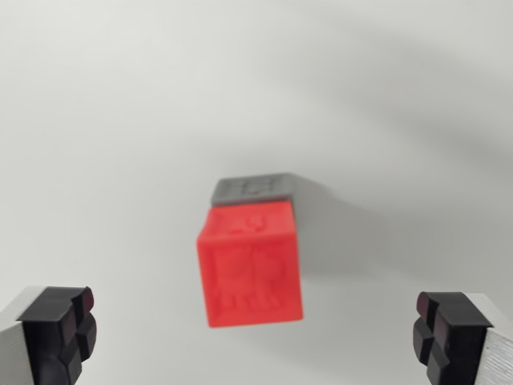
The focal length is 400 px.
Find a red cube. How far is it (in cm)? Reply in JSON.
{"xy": [246, 241], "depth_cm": 21.4}
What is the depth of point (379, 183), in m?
0.31
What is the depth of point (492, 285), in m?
0.33
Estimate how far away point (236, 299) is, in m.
0.22
